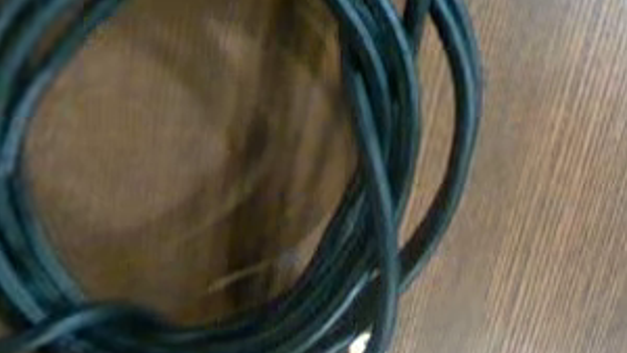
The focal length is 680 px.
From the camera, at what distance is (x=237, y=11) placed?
19.6 centimetres

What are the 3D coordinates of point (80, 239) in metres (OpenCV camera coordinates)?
(-0.067, 0.018, 0.200)

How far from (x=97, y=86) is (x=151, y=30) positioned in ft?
0.071

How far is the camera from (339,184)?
0.207 m

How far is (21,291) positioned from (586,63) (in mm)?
177

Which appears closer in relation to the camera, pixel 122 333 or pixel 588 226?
pixel 122 333

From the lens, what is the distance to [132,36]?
0.193m

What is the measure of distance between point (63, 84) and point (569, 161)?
0.155 metres

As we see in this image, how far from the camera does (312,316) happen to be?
0.182 metres

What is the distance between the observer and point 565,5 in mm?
208

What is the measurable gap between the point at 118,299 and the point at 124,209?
0.089 ft

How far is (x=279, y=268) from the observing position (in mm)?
209

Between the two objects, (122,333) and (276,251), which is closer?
(122,333)

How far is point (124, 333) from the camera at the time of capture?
0.603 ft

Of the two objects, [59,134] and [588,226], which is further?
[588,226]

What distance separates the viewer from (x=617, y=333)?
0.752ft

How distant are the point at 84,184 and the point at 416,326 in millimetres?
111

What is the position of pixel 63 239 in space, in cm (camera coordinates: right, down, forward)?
(-7.2, 1.8, 19.9)

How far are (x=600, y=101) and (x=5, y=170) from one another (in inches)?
6.96

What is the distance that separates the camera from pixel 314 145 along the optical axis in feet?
0.671

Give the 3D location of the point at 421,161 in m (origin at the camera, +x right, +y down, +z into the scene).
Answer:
(0.033, -0.004, 0.210)
